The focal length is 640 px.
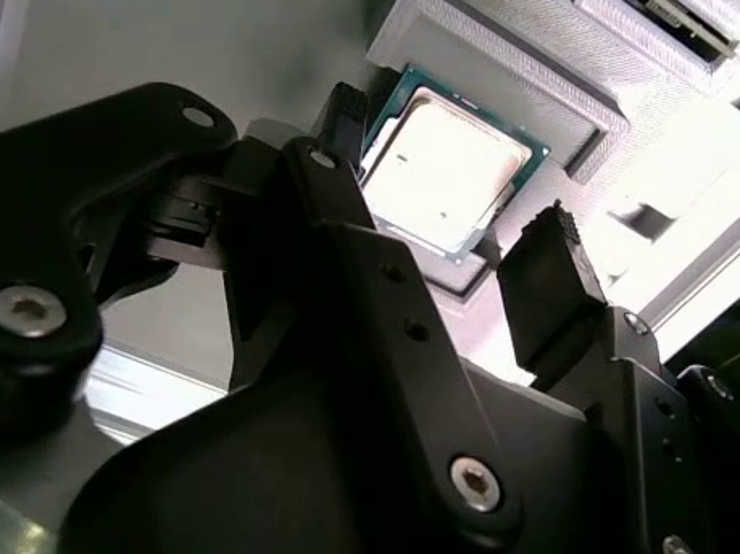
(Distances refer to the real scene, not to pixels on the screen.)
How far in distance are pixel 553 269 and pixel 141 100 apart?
0.290 feet

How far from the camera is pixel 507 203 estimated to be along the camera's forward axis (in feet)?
0.50

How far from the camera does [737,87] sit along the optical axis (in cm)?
15.1

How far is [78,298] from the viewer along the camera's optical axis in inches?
2.68

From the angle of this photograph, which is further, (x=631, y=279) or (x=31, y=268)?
(x=631, y=279)

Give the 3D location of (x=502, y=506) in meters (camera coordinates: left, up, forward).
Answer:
(-0.014, -0.024, 0.067)

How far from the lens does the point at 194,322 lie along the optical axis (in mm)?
193

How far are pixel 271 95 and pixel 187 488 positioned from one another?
0.11 m

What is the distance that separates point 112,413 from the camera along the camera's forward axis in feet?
0.76

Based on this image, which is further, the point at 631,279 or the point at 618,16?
the point at 631,279

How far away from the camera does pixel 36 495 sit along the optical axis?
0.202ft

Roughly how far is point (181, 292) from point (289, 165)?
0.09m

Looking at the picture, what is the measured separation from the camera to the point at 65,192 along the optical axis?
7.9cm

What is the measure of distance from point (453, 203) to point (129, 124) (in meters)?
0.08

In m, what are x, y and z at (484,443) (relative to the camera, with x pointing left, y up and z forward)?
(-0.013, -0.019, 0.073)

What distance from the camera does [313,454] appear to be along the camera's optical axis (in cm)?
7.1

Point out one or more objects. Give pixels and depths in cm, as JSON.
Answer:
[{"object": "cpu", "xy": [444, 169], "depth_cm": 14.5}]

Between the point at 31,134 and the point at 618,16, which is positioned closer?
the point at 31,134
